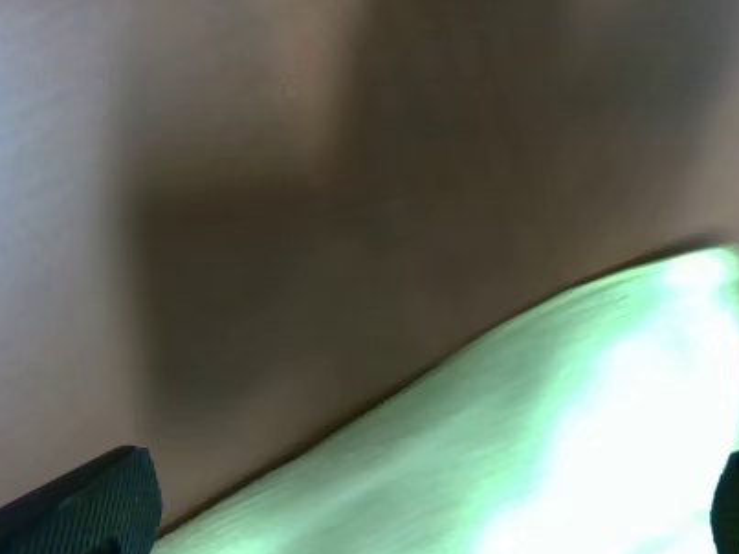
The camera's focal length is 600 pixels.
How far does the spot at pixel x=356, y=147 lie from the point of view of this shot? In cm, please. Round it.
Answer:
15 cm
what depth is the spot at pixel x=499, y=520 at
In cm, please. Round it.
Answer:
22 cm
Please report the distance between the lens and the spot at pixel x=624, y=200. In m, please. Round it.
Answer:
0.19 m
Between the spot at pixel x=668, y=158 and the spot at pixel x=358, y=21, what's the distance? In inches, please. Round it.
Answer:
5 in
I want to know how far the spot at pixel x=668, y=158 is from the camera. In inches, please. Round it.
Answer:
8 in
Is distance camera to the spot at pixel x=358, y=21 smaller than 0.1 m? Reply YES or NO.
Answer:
NO
